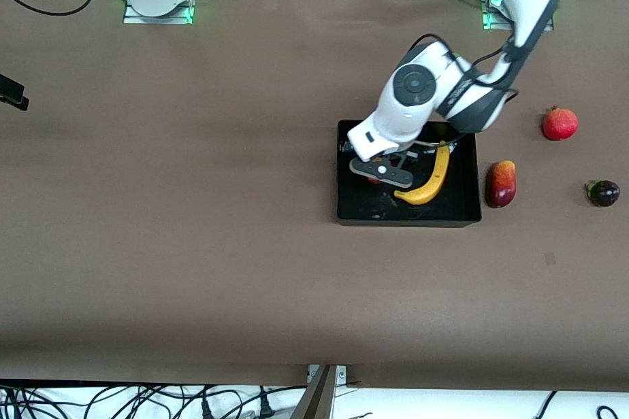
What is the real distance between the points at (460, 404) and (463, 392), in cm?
2.6
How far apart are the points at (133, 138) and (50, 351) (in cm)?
52.4
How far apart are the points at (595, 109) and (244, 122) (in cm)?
92.6
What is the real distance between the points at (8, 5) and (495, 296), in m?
1.54
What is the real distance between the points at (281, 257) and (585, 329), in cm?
70.8
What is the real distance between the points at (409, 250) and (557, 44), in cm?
72.2
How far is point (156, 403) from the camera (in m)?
0.95
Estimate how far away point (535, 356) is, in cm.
97.9
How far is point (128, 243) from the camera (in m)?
1.06
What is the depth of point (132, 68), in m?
1.22
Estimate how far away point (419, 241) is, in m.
1.06
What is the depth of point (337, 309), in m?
1.01
